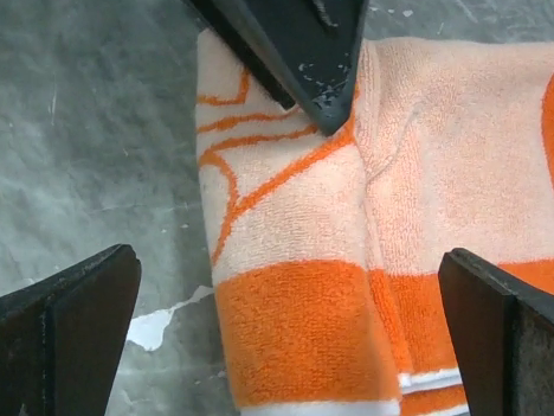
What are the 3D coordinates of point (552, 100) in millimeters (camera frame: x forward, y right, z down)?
(272, 152, -59)

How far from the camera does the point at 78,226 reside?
0.732 ft

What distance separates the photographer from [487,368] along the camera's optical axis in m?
0.110

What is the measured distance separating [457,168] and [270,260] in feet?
0.395

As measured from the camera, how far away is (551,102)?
27.3 centimetres

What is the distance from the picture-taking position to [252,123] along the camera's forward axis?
0.696 feet

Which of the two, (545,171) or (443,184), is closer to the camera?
(443,184)

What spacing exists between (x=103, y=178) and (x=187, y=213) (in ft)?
0.129

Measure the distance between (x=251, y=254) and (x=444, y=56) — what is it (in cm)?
14.4

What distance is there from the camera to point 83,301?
11.6 cm

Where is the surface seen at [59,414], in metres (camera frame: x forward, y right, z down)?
(0.106, -0.043, 0.041)

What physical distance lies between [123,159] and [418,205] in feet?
0.456

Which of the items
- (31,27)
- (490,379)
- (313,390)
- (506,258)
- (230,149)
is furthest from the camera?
(506,258)

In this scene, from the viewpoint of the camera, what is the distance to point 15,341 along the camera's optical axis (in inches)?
3.55

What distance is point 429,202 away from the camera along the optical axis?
248 millimetres

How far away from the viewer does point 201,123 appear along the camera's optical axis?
0.712 feet

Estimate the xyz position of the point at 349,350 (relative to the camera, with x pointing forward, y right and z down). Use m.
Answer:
(0.183, 0.026, 0.050)

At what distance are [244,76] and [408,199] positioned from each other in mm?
97

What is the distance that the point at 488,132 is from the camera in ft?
0.862

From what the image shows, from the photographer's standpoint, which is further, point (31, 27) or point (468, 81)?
point (468, 81)

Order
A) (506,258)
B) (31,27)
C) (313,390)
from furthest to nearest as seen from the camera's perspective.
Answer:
(506,258), (31,27), (313,390)

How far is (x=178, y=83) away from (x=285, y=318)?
125 mm

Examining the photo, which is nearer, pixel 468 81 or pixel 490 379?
pixel 490 379
